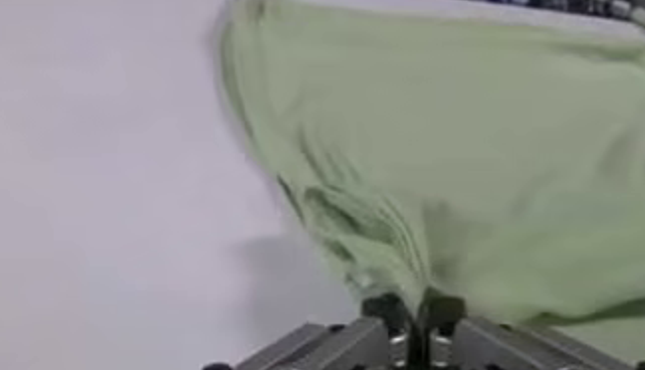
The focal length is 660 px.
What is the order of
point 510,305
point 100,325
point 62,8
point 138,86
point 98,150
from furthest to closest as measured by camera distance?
point 62,8 > point 138,86 > point 98,150 > point 510,305 > point 100,325

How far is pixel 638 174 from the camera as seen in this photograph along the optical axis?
316 mm

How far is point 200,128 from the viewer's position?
31.7 cm

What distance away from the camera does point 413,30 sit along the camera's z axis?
1.430 feet

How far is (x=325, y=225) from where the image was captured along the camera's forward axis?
0.269 metres

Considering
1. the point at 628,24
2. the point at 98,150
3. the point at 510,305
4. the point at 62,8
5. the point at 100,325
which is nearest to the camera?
the point at 100,325

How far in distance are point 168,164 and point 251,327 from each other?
0.097 meters

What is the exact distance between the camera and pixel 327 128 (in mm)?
326

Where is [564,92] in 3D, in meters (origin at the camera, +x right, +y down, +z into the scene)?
(0.150, -0.057, 0.394)

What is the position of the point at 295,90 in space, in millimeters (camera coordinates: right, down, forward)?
(-14, -52, 357)

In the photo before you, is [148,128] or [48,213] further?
[148,128]

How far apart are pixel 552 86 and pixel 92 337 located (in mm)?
303

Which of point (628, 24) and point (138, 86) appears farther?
point (628, 24)

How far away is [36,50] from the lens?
0.352 metres

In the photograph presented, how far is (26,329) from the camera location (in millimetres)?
216

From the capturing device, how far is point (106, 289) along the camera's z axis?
9.17 inches

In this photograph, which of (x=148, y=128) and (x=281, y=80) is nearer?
(x=148, y=128)

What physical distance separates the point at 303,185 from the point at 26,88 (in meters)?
0.147

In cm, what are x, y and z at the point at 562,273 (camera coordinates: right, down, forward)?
(9.8, 3.6, 26.3)

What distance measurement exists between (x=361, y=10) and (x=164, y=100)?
174 mm

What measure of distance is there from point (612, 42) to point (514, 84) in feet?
0.384

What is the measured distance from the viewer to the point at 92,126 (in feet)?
1.005

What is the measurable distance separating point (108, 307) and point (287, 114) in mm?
143
